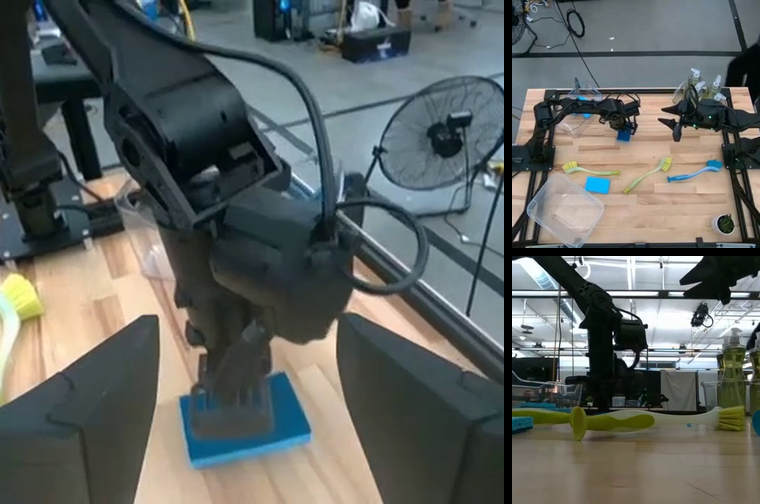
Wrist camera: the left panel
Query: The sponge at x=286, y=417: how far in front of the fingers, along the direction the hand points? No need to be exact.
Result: The sponge at x=286, y=417 is 8 inches ahead.
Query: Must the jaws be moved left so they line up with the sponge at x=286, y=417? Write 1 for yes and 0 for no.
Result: 0
